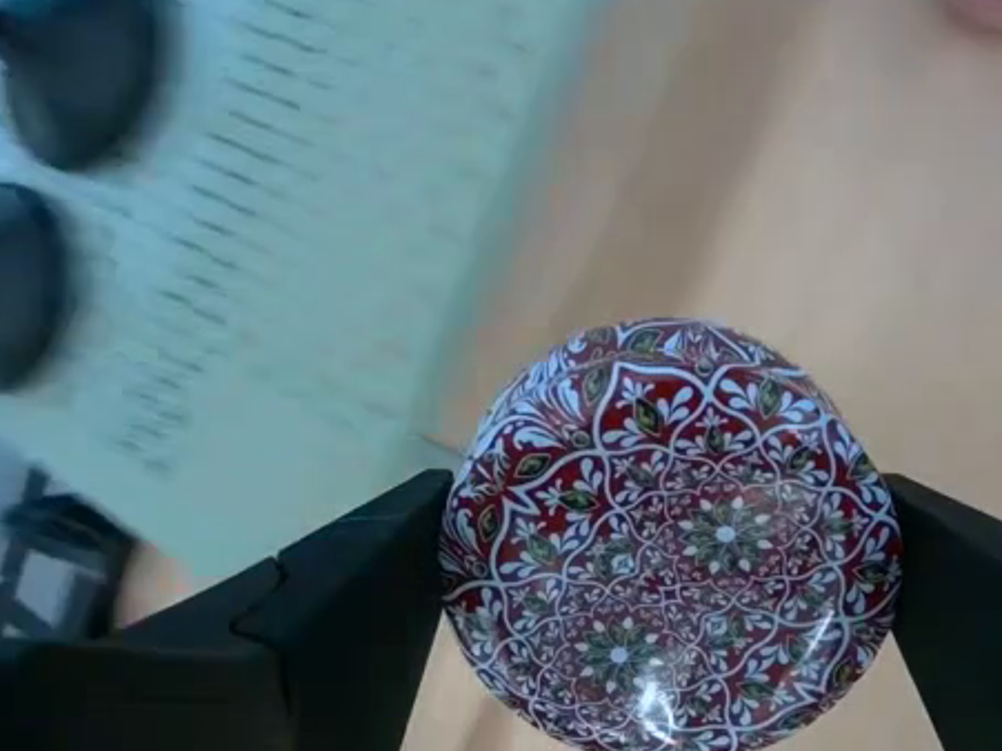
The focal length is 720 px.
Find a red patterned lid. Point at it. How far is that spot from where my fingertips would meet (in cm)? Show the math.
Where the fingertips would meet: at (657, 504), depth ≈ 11.0 cm
Red patterned lid: at (669, 538), depth ≈ 9.2 cm
Ahead = object depth - fingertip depth = 9.2 - 11.0 = -1.8 cm
Right of the fingertips ≈ 0.0 cm
Down from the fingertips ≈ 0.1 cm
Straight-line distance = √(ahead² + right² + down²) = √((-1.8)² + 0.0² + 0.1²) = 1.8 cm
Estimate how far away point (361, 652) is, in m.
0.075
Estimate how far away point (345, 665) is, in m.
0.072
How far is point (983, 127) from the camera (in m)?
0.260
